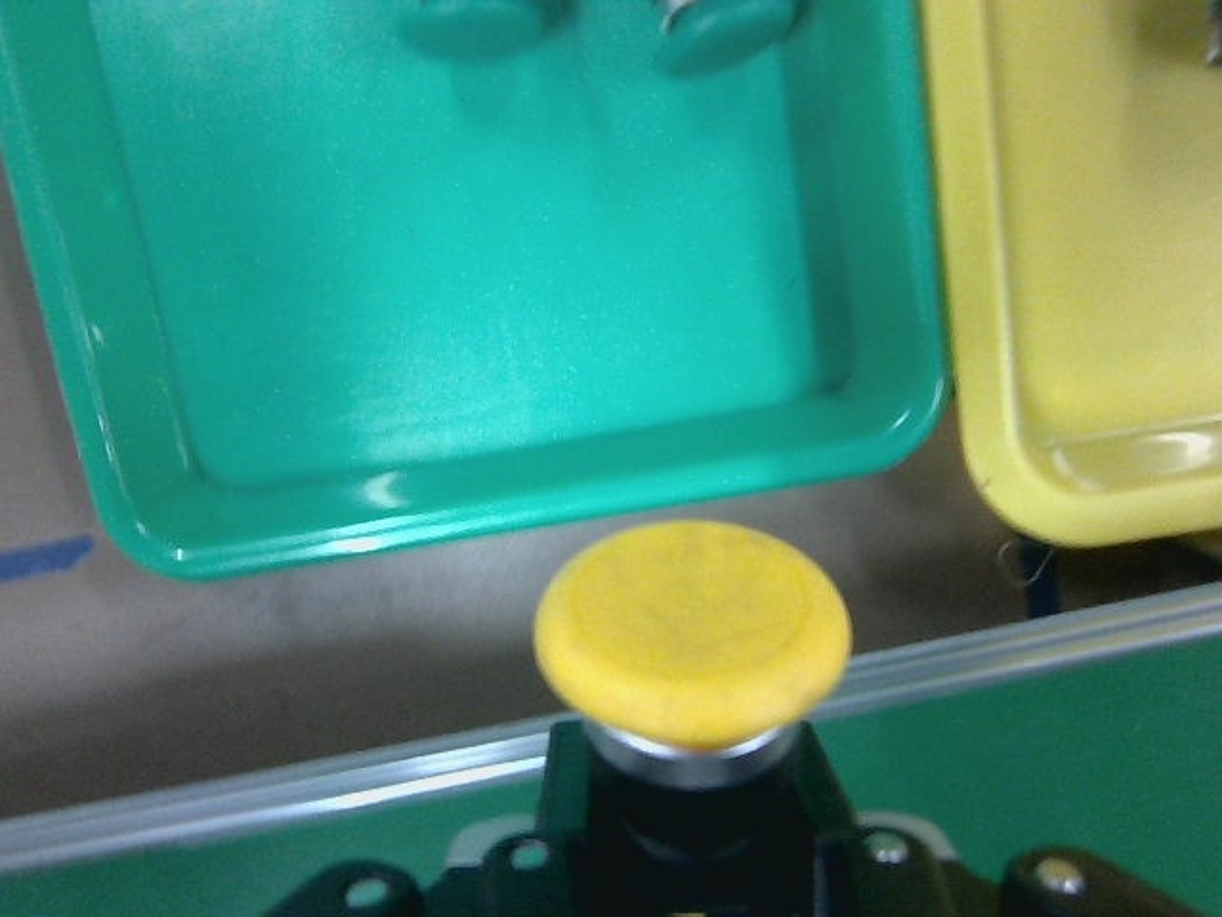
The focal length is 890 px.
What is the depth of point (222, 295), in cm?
27.3
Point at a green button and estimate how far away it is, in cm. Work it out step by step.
Pixel: (715, 33)
Opposite edges: (665, 37), (781, 37)
Apparent size = 781 - 665 = 116 px
Actual size ≈ 3.3 cm
Distance = focal length × actual size / apparent size = 890 × 3.3 / 116 = 25.3 cm
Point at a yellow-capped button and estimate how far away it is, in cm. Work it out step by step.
Pixel: (694, 635)
Opposite edges: (551, 585), (837, 680)
Apparent size = √((837 - 551)² + (680 - 585)²) = 301 px
Actual size ≈ 4.5 cm
Distance = focal length × actual size / apparent size = 890 × 4.5 / 301 = 13.3 cm
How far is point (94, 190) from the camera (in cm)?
26.1
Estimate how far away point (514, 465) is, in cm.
27.3
